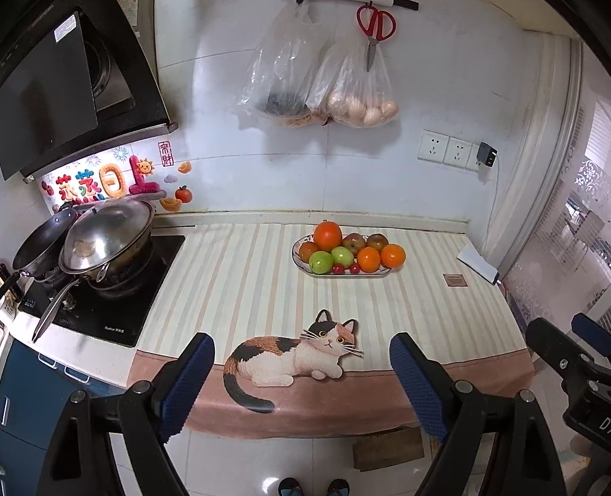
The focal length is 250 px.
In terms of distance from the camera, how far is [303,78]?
43.4 cm

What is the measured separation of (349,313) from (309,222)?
1.156ft

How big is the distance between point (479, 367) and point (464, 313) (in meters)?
0.157

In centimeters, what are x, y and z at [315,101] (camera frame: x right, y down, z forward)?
(2.2, -30.5, 45.5)

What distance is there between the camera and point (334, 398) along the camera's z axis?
39.7cm

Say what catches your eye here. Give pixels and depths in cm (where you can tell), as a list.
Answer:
- lidded pan [106,237]: 45.6 cm
- oval glass plate [341,274]

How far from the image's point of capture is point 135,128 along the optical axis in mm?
488

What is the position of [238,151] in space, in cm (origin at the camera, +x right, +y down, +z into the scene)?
(-18.5, -27.2, 64.9)

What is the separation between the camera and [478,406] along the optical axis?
5.7 centimetres

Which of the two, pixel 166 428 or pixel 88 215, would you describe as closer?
pixel 166 428

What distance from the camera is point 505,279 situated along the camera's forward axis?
0.713m

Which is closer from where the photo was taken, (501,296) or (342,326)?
(342,326)

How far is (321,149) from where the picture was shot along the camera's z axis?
0.650m

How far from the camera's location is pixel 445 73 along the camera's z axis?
0.468 metres

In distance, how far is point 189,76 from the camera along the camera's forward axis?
1.594 ft

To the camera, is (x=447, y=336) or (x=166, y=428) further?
(x=447, y=336)

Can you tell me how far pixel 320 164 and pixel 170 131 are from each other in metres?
0.419

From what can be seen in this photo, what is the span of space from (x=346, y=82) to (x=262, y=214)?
0.471 metres
